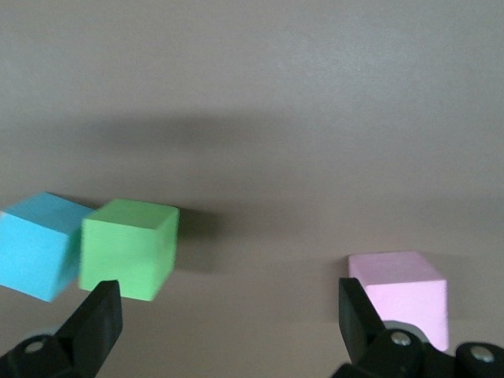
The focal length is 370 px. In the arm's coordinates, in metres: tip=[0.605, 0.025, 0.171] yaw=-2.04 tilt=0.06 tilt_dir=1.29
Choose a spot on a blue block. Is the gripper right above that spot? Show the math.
Blue block: pixel (34, 248)
Spot straight below the gripper: (253, 189)
Gap right in the image: about -0.172 m
Gap up in the image: about -0.034 m
Image right, in the arm's axes = (cos(yaw), sin(yaw)) = (cos(-2.04), sin(-2.04)) = (-0.452, -0.892)
Image up, in the arm's axes = (-sin(yaw), cos(yaw)) = (0.892, -0.452)
Move = gap right * image right + gap up * image up = -0.172 * (-0.452, -0.892) + (-0.034) * (0.892, -0.452) = (0.047, 0.169) m
New position = tip + move = (0.605, 0.025) + (0.047, 0.169) = (0.652, 0.194) m
Length of the move = sqrt(0.047^2 + 0.169^2) = 0.175 m
Lined up (within 0.02 m)? 0.175 >= 0.02, so no
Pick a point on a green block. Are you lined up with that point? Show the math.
Green block: pixel (128, 244)
Spot straight below the gripper: (253, 189)
Gap right in the image: about -0.094 m
Gap up in the image: about -0.029 m
Image right, in the arm's axes = (cos(yaw), sin(yaw)) = (cos(-2.04), sin(-2.04)) = (-0.452, -0.892)
Image up, in the arm's axes = (-sin(yaw), cos(yaw)) = (0.892, -0.452)
Move = gap right * image right + gap up * image up = -0.094 * (-0.452, -0.892) + (-0.029) * (0.892, -0.452) = (0.017, 0.097) m
New position = tip + move = (0.605, 0.025) + (0.017, 0.097) = (0.622, 0.122) m
Length of the move = sqrt(0.017^2 + 0.097^2) = 0.098 m
Lined up (within 0.02 m)? 0.098 >= 0.02, so no
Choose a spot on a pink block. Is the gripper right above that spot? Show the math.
Pink block: pixel (404, 289)
Spot straight below the gripper: (253, 189)
Gap right in the image: about 0.121 m
Gap up in the image: about -0.066 m
Image right, in the arm's axes = (cos(yaw), sin(yaw)) = (cos(-2.04), sin(-2.04)) = (-0.452, -0.892)
Image up, in the arm's axes = (-sin(yaw), cos(yaw)) = (0.892, -0.452)
Move = gap right * image right + gap up * image up = 0.121 * (-0.452, -0.892) + (-0.066) * (0.892, -0.452) = (-0.114, -0.078) m
New position = tip + move = (0.605, 0.025) + (-0.114, -0.078) = (0.491, -0.053) m
Length of the move = sqrt((-0.114)^2 + (-0.078)^2) = 0.138 m
Lined up (within 0.02 m)? 0.138 >= 0.02, so no
